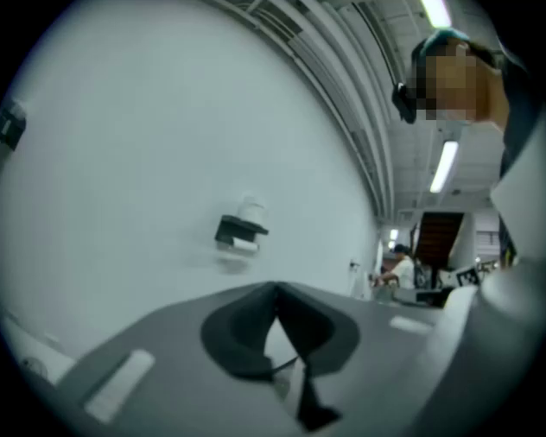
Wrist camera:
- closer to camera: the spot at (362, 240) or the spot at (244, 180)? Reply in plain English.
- The spot at (244, 180).
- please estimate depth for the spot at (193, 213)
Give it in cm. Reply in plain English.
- 42.3 cm from the camera.
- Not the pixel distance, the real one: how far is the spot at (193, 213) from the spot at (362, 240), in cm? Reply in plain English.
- roughly 222.7 cm
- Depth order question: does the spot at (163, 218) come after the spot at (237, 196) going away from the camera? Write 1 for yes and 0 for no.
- 0
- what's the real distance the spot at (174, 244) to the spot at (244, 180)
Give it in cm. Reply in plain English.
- approx 37.7 cm
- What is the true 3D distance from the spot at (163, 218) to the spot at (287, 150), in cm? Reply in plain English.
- I'd say 71.7 cm.
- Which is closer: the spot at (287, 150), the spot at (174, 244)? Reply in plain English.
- The spot at (174, 244) is in front.
